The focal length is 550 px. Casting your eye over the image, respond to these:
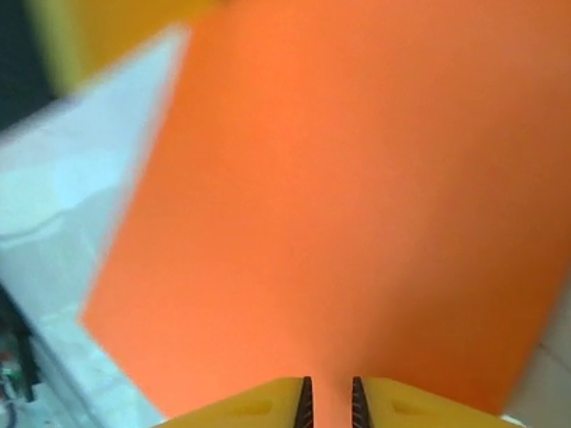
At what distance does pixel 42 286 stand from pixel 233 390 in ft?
0.634

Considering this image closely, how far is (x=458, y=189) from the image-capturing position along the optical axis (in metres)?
0.082

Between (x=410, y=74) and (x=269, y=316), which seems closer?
(x=410, y=74)

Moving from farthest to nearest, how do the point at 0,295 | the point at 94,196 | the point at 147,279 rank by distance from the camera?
the point at 0,295
the point at 94,196
the point at 147,279

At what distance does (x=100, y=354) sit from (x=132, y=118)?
140 millimetres

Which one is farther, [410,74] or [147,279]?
[147,279]

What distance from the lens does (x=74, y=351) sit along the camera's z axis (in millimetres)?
292

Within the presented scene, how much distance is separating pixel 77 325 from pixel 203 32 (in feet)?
0.652

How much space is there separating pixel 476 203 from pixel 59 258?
0.748 ft

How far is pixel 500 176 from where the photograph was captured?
0.075m

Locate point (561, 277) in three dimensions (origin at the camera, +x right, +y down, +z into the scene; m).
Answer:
(0.038, 0.009, 0.073)

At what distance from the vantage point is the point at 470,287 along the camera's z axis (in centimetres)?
8.5

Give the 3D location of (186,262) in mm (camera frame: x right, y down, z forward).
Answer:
(-26, 13, 152)

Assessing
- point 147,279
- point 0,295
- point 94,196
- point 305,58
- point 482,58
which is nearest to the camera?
point 482,58

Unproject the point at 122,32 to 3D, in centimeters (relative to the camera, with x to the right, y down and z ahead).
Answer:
(-2.7, -3.0, 9.1)

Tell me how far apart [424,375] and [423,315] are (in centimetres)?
1.2

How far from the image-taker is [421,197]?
0.088 metres

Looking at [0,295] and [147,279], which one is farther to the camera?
[0,295]

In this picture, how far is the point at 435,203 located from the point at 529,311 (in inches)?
0.83

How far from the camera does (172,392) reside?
0.590 feet

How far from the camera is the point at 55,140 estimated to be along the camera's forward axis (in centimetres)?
21.9

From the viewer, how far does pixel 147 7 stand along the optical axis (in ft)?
0.308

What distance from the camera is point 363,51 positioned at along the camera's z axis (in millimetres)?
88
